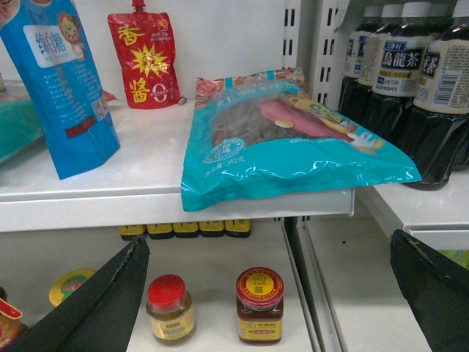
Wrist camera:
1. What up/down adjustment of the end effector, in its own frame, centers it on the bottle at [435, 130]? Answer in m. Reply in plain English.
The up/down move of the end effector in its own frame that lines it up with the bottle at [435, 130] is 0.051 m down.
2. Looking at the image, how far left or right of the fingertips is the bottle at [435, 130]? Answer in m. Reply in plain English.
The off-center distance of the bottle at [435, 130] from the gripper centerline is 0.220 m to the right.
